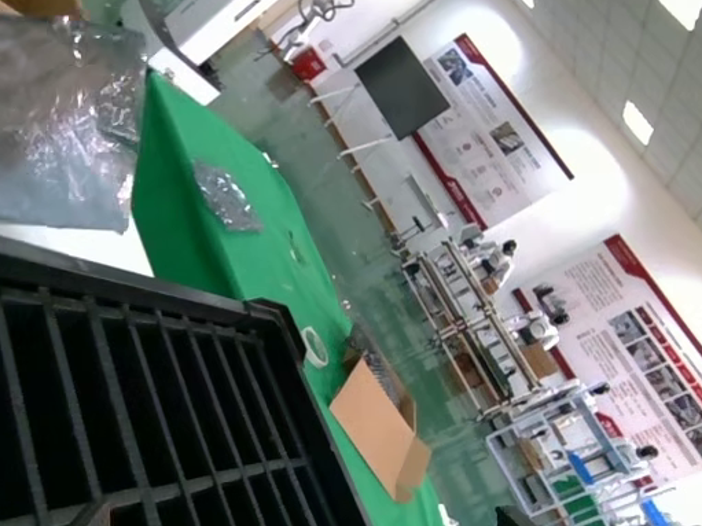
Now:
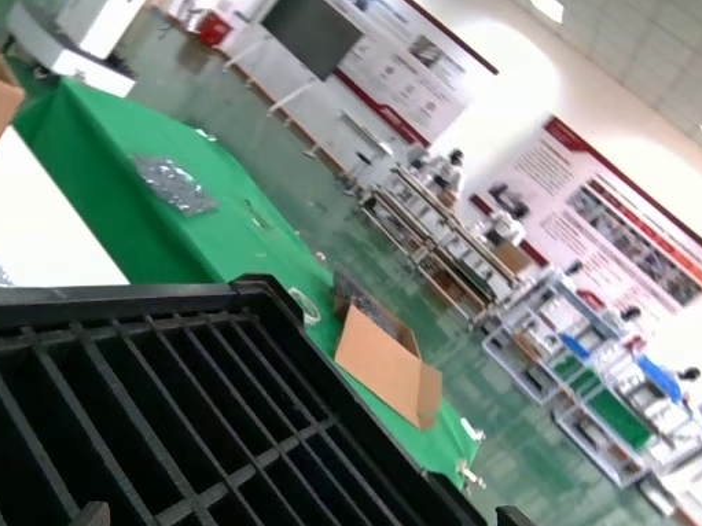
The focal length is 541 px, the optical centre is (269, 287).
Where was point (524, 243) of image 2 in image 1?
[554, 350]
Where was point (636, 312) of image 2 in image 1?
[653, 453]
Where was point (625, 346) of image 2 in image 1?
[633, 484]
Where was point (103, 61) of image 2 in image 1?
[196, 67]
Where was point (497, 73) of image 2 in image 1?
[572, 178]
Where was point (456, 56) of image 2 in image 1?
[535, 151]
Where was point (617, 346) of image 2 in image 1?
[624, 482]
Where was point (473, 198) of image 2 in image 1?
[516, 292]
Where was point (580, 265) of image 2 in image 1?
[607, 388]
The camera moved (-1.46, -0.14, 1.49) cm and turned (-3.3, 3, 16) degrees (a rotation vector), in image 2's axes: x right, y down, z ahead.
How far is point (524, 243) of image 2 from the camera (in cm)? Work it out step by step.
Match in image 1: (554, 350)
Lens distortion: small
Corrected for the turn = (554, 350) rotated by (3.3, -3, -16) degrees = (521, 243)
Shift in x = 521 − 524 = -3 px, too small to triangulate
Estimated depth ≈ 580.3 cm
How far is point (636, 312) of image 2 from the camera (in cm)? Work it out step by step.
Match in image 1: (653, 453)
Lens distortion: small
Corrected for the turn = (653, 453) rotated by (3.3, -3, -16) degrees = (633, 312)
Shift in x = 633 − 636 = -3 px, too small to triangulate
Estimated depth ≈ 542.3 cm
